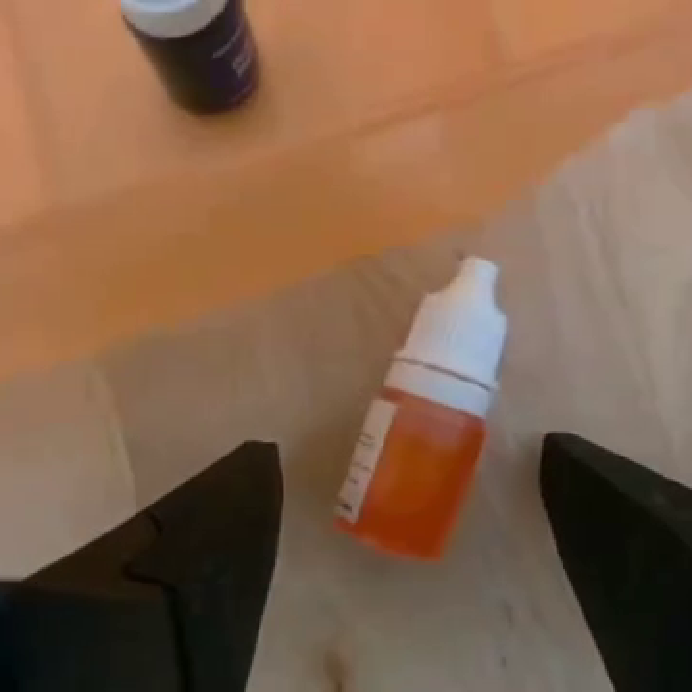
**Question:** Vertically, in the tool's frame, how far is it from the tool tip's line to the orange bottle? Answer in a sentence.
**Answer:** Jog 0.9 cm up.

